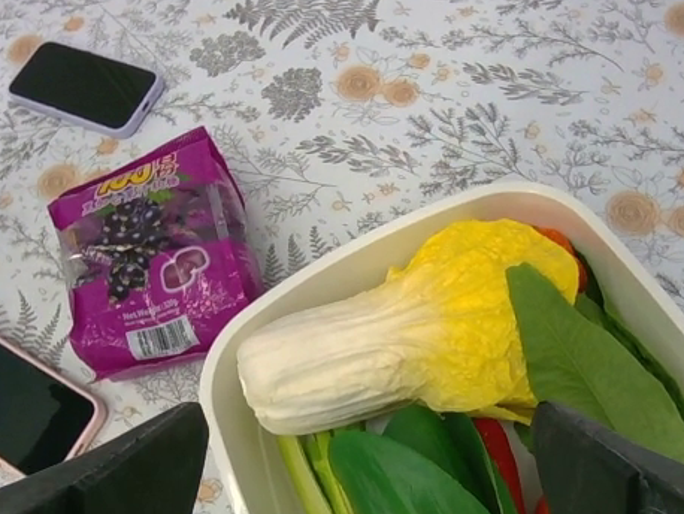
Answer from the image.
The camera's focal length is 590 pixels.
Operator: Which do the jaws come closer to, the purple snack bag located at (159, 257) or the pink-cased phone?
Robot: the purple snack bag
